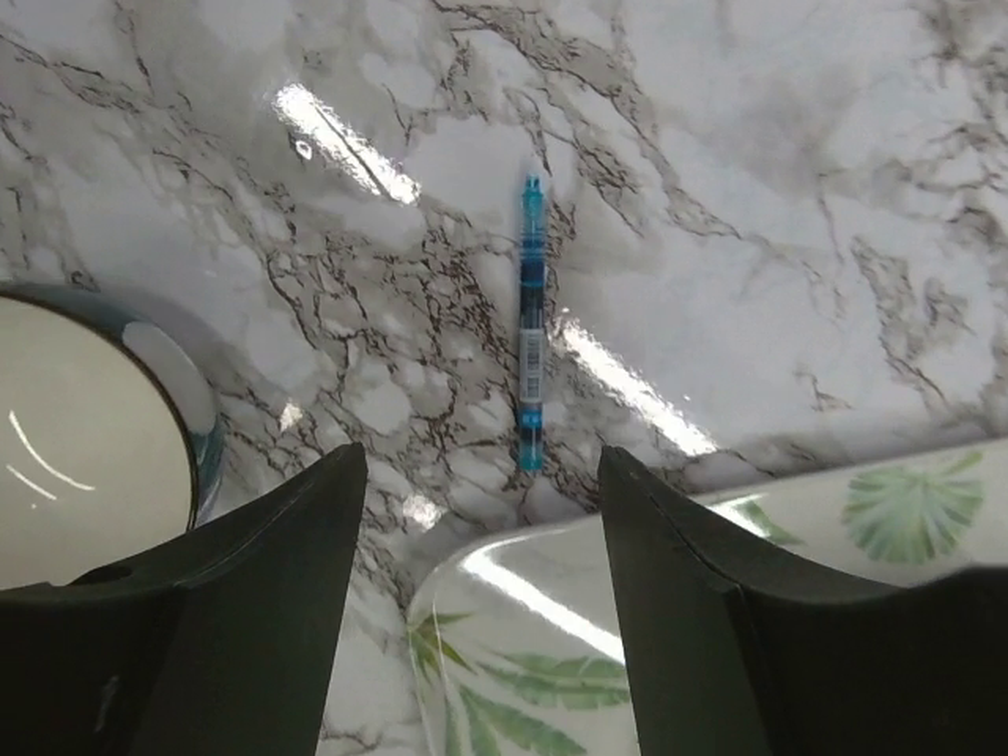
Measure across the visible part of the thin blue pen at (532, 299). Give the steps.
True size ≈ 11.8 cm
Edges: (529, 473), (535, 175)
Size in the image = √((535 - 529)² + (473 - 175)²) = 298 px
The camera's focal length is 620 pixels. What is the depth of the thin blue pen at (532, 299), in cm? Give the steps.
Distance from the camera = focal length · true size / size in the image = 620 · 11.8 / 298 = 24.6 cm
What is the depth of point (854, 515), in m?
0.28
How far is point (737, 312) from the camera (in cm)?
25.8
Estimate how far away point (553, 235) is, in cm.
24.1
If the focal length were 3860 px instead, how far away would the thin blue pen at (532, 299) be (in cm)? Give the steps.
Distance from the camera = focal length · true size / size in the image = 3860 · 11.8 / 298 = 152.8 cm
